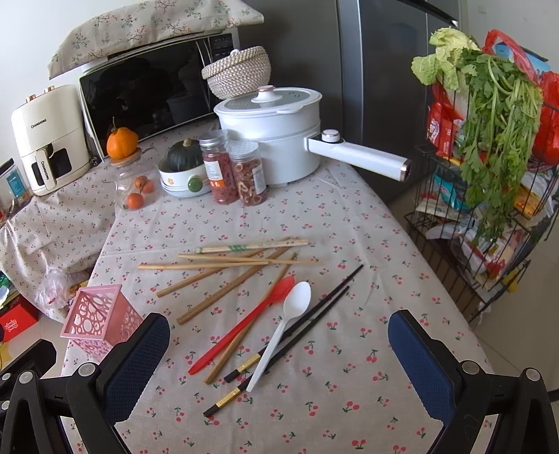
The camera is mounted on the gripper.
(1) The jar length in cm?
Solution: 13.3 cm
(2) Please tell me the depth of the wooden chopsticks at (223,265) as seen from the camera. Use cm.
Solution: 39.8 cm
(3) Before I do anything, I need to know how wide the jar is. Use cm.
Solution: 5.6 cm
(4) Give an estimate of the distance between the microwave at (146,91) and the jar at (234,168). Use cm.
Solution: 38.6 cm
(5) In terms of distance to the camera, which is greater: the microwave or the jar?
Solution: The microwave
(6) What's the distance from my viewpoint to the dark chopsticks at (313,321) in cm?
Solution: 31.4 cm
